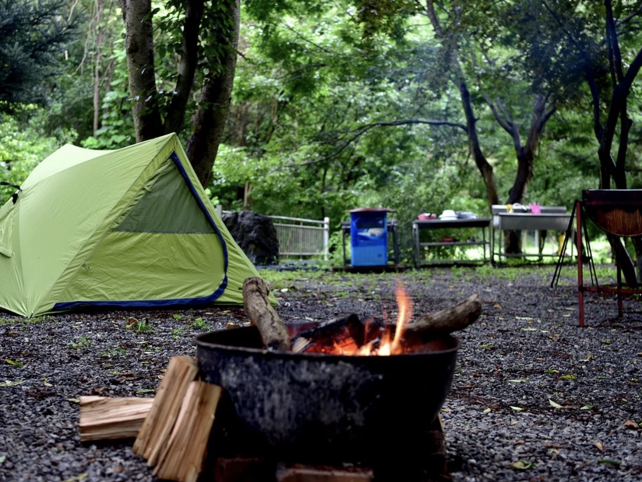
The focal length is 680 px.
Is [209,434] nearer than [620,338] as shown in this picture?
Yes

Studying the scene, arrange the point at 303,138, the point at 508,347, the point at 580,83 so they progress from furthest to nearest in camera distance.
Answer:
1. the point at 303,138
2. the point at 580,83
3. the point at 508,347

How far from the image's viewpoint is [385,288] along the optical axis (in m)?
8.98

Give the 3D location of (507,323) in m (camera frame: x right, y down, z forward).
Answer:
(1.60, 0.71, 5.88)

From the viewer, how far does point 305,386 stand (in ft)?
6.69

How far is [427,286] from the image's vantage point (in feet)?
30.9

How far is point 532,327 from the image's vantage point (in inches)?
223

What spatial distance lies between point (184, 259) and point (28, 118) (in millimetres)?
7017

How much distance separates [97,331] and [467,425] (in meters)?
3.09

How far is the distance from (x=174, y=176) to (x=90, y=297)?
4.38 feet

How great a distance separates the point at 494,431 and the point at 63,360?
249 centimetres

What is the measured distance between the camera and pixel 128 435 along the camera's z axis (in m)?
2.40

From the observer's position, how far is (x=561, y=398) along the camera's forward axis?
133 inches

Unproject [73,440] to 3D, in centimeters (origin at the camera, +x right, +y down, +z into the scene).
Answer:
(-91, 73, 250)

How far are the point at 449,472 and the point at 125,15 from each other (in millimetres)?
6306

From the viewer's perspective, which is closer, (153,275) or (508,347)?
(508,347)

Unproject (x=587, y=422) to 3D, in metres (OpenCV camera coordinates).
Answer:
(1.15, 0.78, 2.97)

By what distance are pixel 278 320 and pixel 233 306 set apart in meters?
4.14

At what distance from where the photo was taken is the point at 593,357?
4.40 metres

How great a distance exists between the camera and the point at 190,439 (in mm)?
2092

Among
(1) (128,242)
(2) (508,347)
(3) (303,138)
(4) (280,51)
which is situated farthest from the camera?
(3) (303,138)

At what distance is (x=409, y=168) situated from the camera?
2126 centimetres

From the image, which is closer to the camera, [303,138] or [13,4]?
[13,4]
